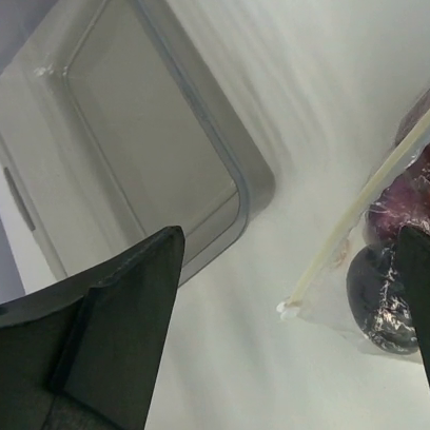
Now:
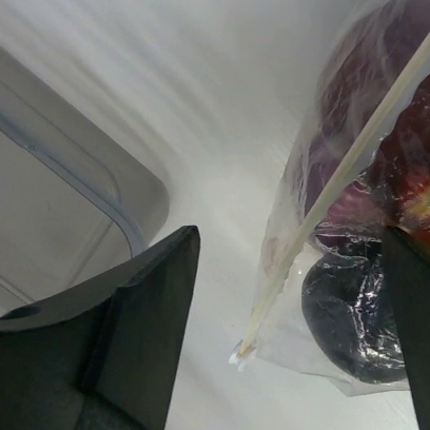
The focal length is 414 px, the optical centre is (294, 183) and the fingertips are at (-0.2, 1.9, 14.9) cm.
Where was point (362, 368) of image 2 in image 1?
[378, 332]
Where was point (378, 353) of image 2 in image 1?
[392, 317]
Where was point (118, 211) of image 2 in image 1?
[244, 183]
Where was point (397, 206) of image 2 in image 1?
out of view
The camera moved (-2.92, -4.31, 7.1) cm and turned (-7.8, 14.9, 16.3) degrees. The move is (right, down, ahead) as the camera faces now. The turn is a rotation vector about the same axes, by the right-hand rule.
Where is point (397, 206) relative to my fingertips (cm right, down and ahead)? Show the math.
Match in image 1: out of view, so can't triangulate
Estimated depth ≈ 14.6 cm
Right of the camera = (x − centre x) × depth ÷ focal length = (397 − 294) × 14.6 ÷ 414 = 3.6 cm
Down from the camera = (y − centre y) × depth ÷ focal length = (206 − 183) × 14.6 ÷ 414 = 0.8 cm
Offset = (right, down, depth) − fingertips = (3.6, 0.8, 14.6) − (-0.2, 1.9, 14.9) = (3.8, -1.1, -0.3) cm
Between the fingers? maybe
